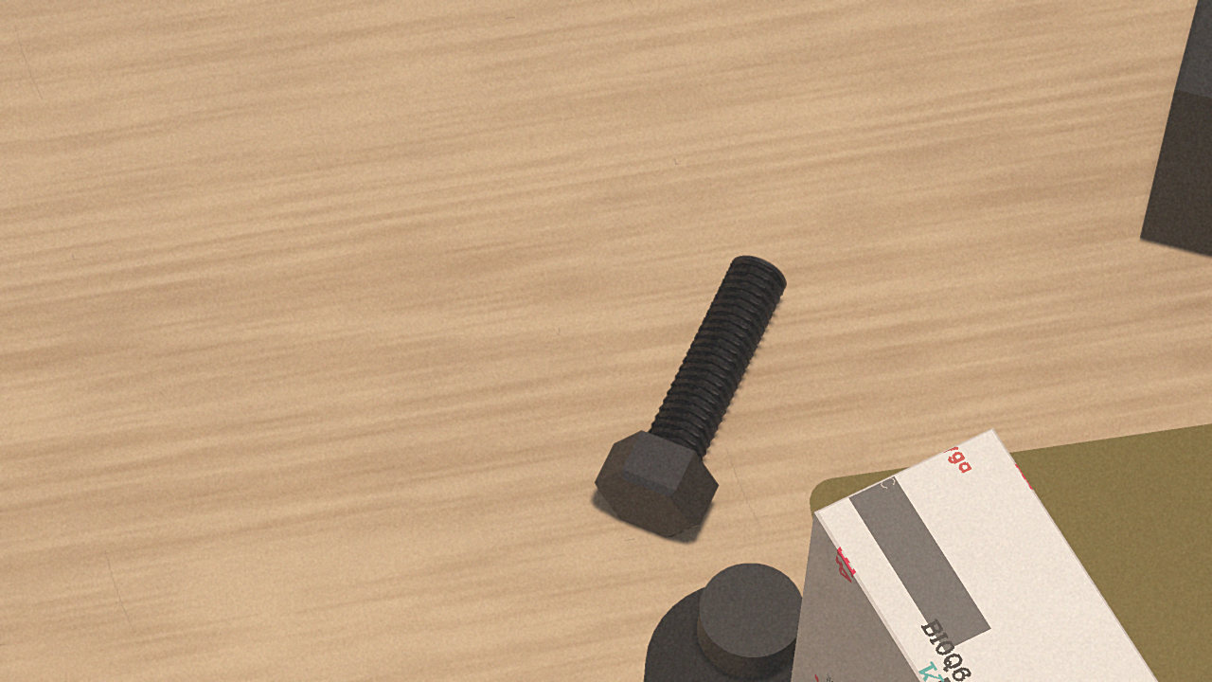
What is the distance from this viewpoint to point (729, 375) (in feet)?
5.209

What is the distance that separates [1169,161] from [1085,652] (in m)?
0.362

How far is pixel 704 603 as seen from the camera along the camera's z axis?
4.692 ft

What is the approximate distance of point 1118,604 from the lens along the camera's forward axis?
1.575m

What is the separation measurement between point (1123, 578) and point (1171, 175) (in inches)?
5.13

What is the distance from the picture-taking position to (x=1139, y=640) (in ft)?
5.147

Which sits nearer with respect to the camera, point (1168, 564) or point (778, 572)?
point (778, 572)

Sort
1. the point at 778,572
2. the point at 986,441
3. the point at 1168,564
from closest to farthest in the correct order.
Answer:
the point at 986,441
the point at 778,572
the point at 1168,564

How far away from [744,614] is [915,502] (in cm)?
15.4

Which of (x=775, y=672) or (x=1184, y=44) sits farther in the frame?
(x=1184, y=44)

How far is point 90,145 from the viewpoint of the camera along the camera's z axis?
5.407 ft

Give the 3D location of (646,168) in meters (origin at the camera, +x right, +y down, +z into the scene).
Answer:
(0.013, -0.057, 1.650)

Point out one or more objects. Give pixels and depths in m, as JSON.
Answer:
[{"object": "bolt", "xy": [693, 407], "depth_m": 1.578}]

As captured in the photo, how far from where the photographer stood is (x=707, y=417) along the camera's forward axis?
1.580 m

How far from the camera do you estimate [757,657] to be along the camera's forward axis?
142.3 cm

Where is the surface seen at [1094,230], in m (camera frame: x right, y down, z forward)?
(0.159, -0.036, 1.643)

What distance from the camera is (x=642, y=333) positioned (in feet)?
5.311

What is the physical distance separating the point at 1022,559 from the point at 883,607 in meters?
0.038
